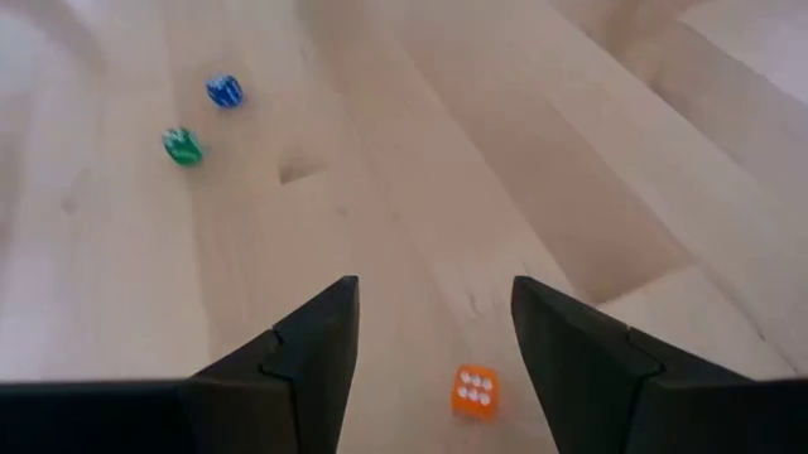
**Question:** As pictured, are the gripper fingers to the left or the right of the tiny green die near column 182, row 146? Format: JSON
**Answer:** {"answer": "right"}

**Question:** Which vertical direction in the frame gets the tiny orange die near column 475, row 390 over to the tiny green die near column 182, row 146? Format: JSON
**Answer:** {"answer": "up"}

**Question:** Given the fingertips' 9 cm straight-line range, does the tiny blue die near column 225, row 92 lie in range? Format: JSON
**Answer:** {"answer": false}

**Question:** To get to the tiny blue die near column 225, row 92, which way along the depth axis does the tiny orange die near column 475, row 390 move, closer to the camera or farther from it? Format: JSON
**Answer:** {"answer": "farther"}

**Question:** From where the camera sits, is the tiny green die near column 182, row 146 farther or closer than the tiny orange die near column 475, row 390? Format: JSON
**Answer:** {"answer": "farther"}

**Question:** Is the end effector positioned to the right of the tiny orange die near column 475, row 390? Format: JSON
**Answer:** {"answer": false}

